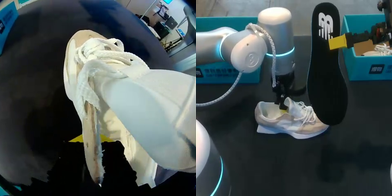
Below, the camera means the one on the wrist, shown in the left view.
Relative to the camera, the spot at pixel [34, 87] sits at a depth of 13.1 centimetres.
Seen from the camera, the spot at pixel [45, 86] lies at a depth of 13.7 centimetres.
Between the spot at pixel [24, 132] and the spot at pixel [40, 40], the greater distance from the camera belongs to the spot at pixel [40, 40].
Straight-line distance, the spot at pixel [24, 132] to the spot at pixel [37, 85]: 9.8 centimetres.
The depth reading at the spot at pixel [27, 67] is 13.0 centimetres.
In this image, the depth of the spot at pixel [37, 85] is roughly 13.3 centimetres.
